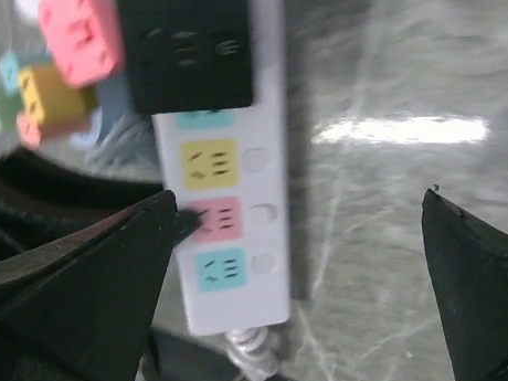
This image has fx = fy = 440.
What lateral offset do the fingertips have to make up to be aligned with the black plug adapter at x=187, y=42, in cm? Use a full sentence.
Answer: The left-right offset of the black plug adapter at x=187, y=42 with respect to the end effector is 5.0 cm left.
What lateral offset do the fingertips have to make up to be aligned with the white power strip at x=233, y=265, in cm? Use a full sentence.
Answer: The left-right offset of the white power strip at x=233, y=265 with respect to the end effector is 5.0 cm left.
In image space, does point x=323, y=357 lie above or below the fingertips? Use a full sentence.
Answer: Point x=323, y=357 appears below the fingertips in the photo.
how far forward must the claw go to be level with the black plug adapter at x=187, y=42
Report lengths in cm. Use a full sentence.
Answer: For the fingertips to be even with the black plug adapter at x=187, y=42, the arm must advance 7.6 cm.
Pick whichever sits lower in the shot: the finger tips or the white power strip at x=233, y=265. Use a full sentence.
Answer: The white power strip at x=233, y=265 is lower in the shot.
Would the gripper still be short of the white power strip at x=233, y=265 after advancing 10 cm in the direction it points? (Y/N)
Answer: N
